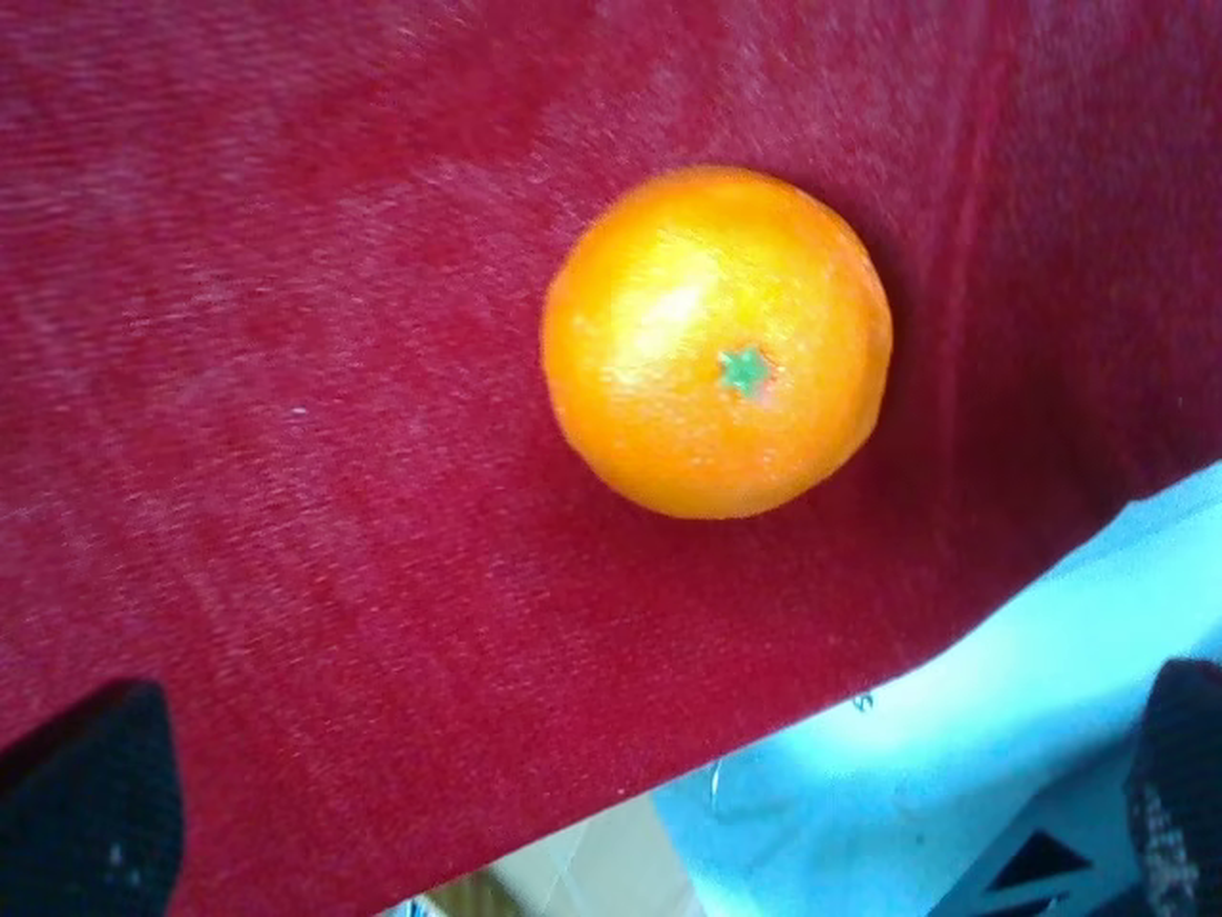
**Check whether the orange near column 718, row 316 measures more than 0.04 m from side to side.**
yes

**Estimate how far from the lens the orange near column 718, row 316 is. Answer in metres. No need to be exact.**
0.22 m

